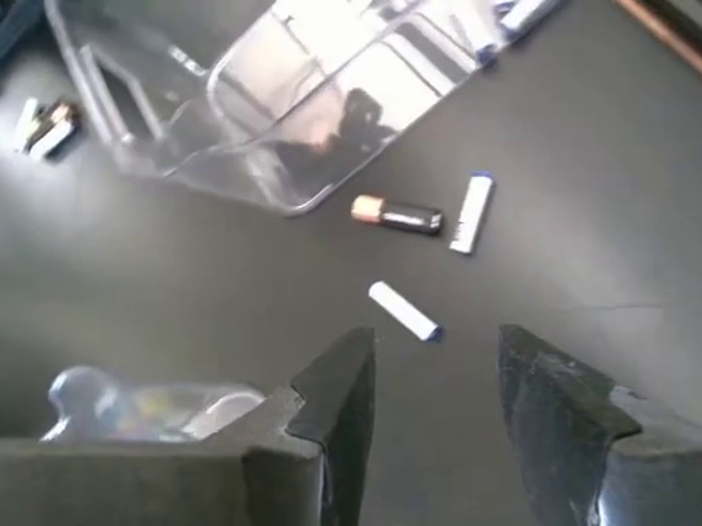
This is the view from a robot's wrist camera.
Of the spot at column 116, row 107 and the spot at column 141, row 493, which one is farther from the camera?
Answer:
the spot at column 116, row 107
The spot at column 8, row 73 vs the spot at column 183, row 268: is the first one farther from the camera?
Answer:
yes
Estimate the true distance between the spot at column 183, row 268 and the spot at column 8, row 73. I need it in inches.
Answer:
12.4 in
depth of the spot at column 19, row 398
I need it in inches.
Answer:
15.0 in
